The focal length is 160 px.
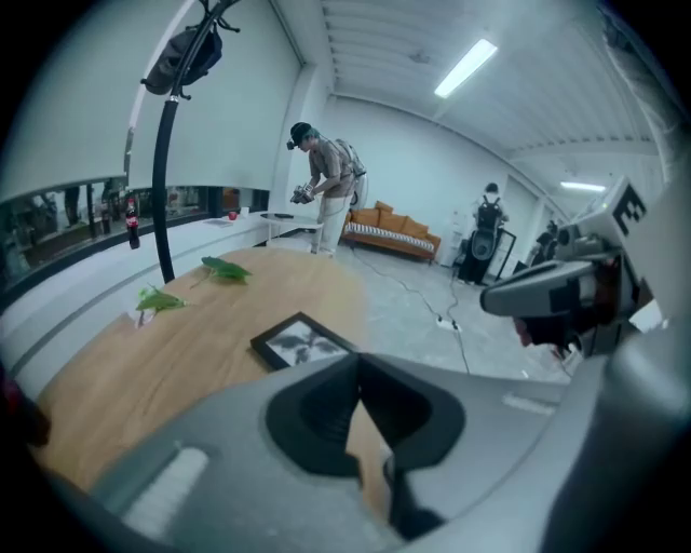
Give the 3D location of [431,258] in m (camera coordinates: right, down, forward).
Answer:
(1.313, -0.251, 2.588)

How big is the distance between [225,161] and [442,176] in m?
3.271

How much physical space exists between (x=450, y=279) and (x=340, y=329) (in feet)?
8.230

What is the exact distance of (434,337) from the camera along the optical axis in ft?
3.320

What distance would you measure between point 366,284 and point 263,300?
4.081ft

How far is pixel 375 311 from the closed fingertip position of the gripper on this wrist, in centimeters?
108.5

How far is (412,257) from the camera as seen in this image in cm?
295.3

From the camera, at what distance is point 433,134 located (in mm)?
2245

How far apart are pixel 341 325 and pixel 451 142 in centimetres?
375.0

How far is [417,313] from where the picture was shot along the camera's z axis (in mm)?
1252

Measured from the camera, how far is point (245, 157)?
114.7 cm

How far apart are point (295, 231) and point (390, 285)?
195.7 centimetres

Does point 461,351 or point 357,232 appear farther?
point 357,232

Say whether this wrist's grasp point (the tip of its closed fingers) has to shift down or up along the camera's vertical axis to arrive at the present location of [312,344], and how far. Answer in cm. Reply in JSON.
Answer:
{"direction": "down", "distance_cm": 5.9}

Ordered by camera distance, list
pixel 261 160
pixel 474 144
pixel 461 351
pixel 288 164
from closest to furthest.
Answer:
pixel 461 351, pixel 261 160, pixel 288 164, pixel 474 144

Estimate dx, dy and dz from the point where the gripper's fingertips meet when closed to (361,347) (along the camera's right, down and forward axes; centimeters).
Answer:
(0.5, 7.9, 16.6)

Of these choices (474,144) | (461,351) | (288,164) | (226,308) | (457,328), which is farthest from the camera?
(474,144)

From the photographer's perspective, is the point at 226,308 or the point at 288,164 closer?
the point at 226,308

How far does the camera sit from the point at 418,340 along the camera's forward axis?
96.0 cm

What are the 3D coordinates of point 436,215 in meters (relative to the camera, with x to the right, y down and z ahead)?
(1.609, -1.129, 2.853)

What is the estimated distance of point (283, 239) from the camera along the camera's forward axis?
5.057 feet

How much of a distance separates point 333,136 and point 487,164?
3.105 m

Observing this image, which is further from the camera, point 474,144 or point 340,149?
point 474,144

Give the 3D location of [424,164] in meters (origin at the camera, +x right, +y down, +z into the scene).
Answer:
(1.294, -1.987, 2.493)

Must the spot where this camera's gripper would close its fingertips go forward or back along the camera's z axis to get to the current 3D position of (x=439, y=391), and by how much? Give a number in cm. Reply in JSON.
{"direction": "back", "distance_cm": 5.0}

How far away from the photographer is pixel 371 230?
250.2cm

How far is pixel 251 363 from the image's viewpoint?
191 mm
